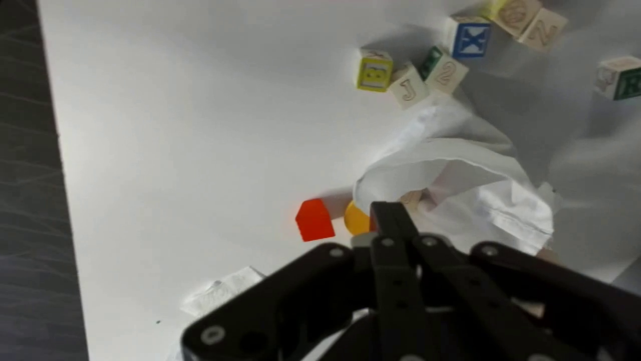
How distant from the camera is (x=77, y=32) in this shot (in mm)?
338

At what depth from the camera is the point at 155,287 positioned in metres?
0.551

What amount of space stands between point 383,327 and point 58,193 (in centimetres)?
184.9

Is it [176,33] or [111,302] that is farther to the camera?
[111,302]

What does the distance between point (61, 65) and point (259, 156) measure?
0.685ft

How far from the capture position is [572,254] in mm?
537

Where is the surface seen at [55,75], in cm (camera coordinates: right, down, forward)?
(-26.4, -10.5, 36.2)

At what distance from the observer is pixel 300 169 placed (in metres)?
0.435

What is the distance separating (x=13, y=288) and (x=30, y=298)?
98 mm

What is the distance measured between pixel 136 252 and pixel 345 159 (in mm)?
320

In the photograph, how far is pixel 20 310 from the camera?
2.007 metres

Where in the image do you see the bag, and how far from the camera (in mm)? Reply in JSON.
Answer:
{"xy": [510, 213], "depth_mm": 314}

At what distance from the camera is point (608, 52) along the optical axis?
367 mm

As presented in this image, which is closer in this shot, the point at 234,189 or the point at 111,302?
the point at 234,189

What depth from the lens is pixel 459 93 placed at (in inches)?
14.49

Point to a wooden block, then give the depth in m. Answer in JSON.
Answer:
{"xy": [411, 198], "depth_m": 0.390}

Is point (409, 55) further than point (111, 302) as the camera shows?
No

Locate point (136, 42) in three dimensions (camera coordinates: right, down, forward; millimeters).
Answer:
(-176, -131, 346)

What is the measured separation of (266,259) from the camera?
20.63 inches
